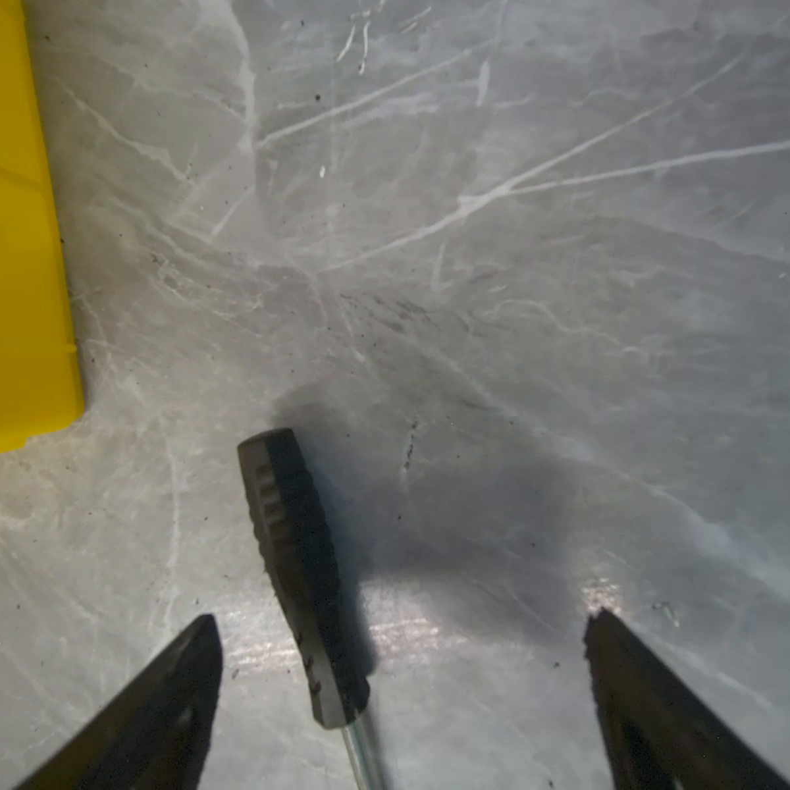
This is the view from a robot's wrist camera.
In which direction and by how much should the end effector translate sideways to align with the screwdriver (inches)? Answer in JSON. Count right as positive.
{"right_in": -1.3}
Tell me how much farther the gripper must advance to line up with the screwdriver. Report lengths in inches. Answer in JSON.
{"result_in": 1.0}
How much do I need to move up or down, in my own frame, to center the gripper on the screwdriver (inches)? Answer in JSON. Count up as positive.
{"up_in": 0.5}
